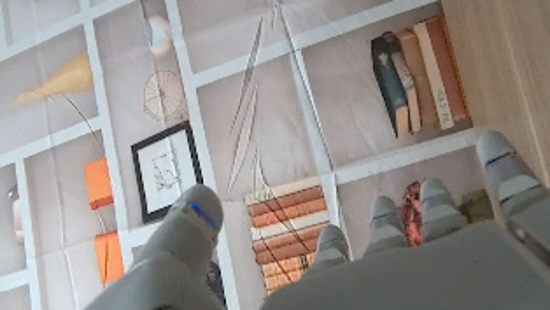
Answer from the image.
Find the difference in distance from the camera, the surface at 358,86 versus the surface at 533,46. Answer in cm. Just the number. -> 22.6
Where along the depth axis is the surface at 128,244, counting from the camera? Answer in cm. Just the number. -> 53.6
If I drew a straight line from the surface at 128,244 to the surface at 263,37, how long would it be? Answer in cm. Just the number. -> 31.1
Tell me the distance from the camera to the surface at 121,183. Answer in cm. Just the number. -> 53.9
